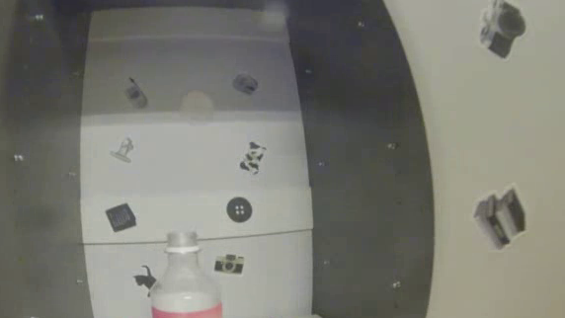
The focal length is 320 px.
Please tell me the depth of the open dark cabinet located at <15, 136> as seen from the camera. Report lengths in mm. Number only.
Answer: 201
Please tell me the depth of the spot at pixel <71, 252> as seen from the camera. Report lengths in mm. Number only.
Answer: 335
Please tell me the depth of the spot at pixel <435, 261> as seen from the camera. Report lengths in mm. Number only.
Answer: 258
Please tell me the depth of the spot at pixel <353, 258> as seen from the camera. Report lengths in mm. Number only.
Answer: 412
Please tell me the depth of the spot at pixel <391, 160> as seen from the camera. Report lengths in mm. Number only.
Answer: 341
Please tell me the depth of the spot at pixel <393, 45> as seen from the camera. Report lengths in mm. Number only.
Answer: 310
